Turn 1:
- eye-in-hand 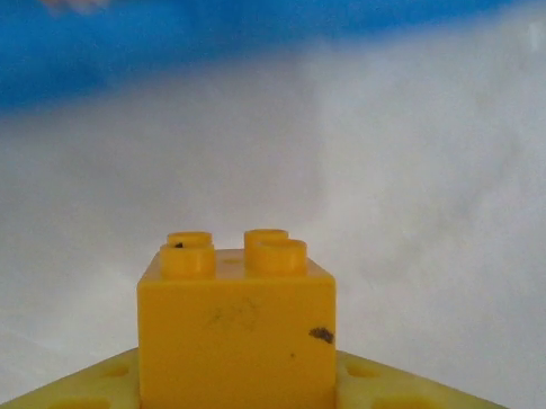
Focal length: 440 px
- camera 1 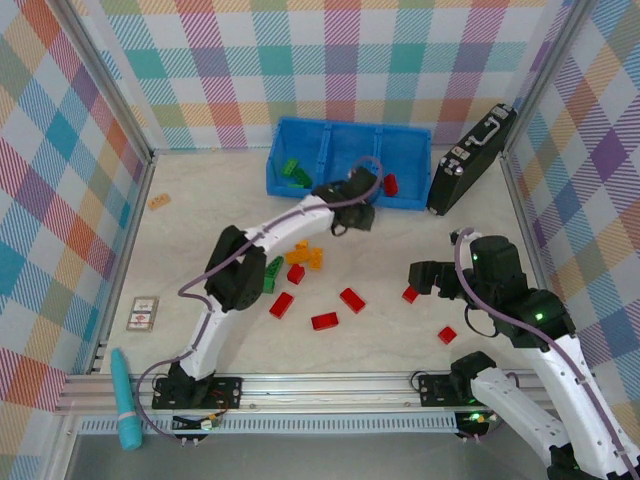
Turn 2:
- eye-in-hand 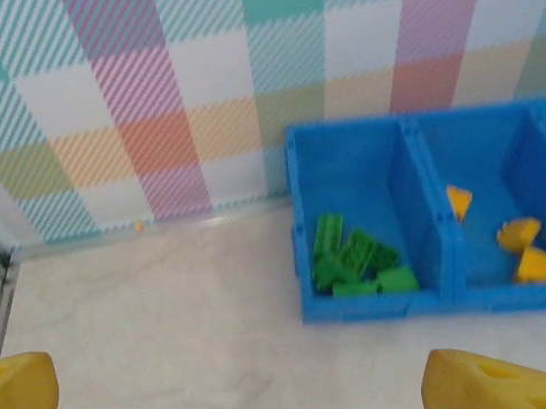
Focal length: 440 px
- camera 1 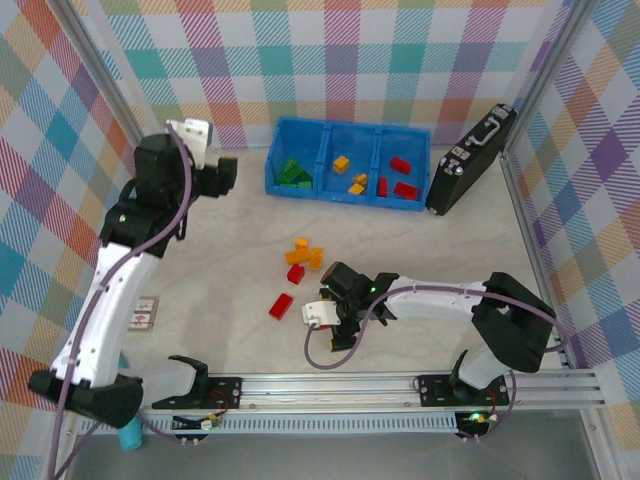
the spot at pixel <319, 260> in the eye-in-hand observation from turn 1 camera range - 18.1 cm.
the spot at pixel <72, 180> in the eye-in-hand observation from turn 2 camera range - 57.6 cm.
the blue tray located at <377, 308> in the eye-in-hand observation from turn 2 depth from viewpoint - 47.0 cm.
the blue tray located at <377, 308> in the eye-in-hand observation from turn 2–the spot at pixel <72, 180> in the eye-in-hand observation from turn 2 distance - 41.8 cm.
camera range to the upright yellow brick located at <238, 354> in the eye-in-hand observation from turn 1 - 6.8 cm.
